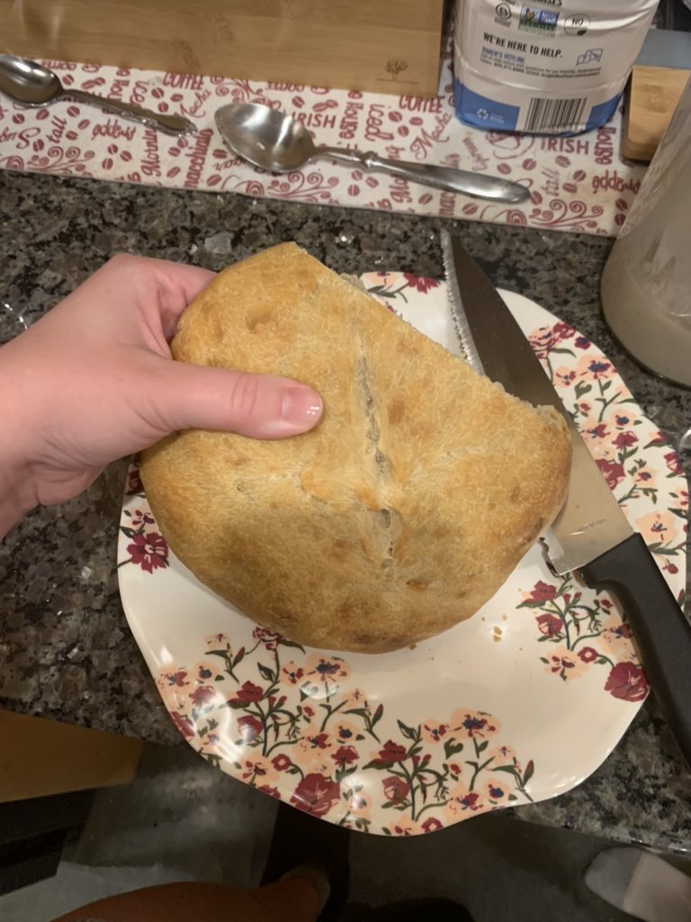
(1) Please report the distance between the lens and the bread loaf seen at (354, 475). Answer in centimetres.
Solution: The bread loaf seen at (354, 475) sits about 41.4 centimetres away.
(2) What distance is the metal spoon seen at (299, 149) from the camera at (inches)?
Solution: Estimated at 22.8 inches.
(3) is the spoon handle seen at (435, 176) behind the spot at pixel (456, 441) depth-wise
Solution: Yes.
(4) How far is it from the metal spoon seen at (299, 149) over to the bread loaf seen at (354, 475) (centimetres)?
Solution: I'd say 25.7 centimetres.
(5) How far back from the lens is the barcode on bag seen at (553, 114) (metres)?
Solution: Approximately 0.563 metres.
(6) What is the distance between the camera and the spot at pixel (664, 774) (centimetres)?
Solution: It's 46.7 centimetres away.
